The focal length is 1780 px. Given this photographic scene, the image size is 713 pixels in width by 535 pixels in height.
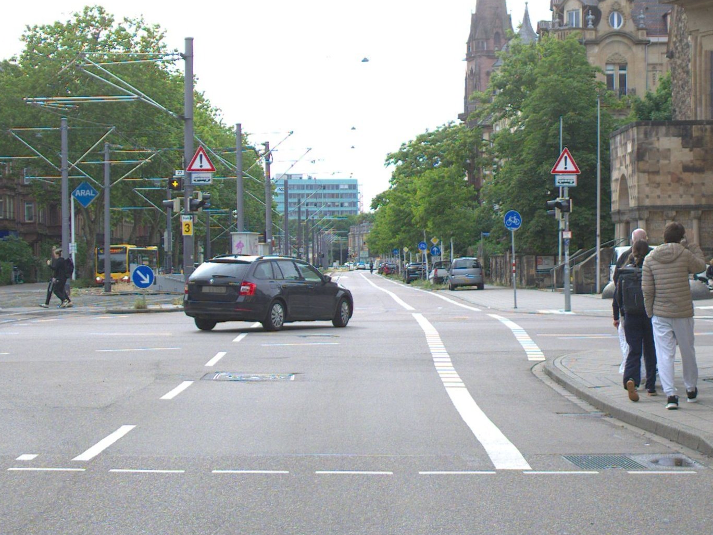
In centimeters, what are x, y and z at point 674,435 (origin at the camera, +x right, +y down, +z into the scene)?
(273, 143, 1529)

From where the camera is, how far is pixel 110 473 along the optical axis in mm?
12018

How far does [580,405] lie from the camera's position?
762 inches

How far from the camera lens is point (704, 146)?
7183cm

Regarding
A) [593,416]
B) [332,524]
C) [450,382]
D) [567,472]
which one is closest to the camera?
[332,524]

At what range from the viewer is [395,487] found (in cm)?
1156

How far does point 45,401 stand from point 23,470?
19.9 feet

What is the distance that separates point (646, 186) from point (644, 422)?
5723 cm

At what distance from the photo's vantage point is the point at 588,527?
9752 millimetres

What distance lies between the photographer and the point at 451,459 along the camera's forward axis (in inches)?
521

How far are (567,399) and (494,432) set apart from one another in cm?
461

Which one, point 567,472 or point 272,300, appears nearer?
point 567,472

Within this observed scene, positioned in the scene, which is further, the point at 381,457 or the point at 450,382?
the point at 450,382

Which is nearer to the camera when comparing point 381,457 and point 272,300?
point 381,457

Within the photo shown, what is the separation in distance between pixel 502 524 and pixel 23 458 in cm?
454

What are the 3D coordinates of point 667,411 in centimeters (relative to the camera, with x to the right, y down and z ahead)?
(299, 138, 1714)

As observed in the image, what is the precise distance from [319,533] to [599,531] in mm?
1513

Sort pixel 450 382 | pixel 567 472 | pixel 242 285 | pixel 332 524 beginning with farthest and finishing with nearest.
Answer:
pixel 242 285, pixel 450 382, pixel 567 472, pixel 332 524

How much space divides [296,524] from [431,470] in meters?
2.75

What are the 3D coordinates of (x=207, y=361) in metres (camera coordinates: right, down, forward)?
(-2.14, 1.33, 25.54)

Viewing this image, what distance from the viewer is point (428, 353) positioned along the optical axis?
2761cm

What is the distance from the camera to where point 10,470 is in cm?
1219

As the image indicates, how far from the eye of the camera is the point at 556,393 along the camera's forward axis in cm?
2082
